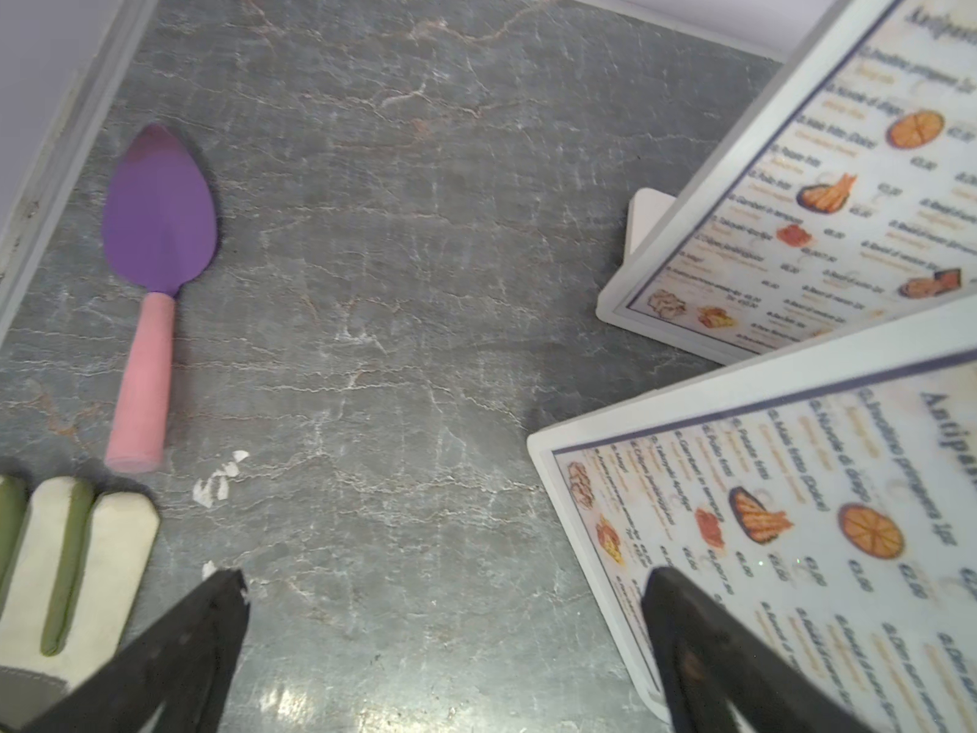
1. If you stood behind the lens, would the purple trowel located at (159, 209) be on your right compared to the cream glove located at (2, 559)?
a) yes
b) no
a) yes
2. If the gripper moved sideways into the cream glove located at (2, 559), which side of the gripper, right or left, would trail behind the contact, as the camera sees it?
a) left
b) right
b) right
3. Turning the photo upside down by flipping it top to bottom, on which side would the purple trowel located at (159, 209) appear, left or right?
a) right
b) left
b) left
